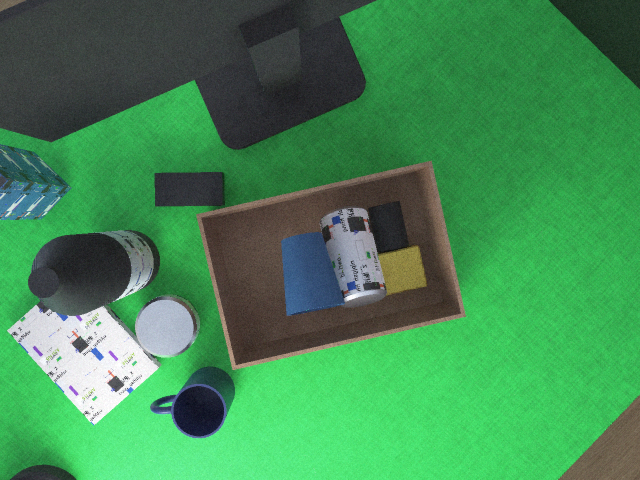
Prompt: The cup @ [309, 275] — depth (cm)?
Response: 83.2

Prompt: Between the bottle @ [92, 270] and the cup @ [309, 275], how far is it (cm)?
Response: 25.3

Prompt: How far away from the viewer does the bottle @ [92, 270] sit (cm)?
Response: 71.6

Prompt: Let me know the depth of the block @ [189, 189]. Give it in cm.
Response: 94.7

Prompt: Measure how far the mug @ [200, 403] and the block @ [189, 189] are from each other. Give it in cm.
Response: 30.4

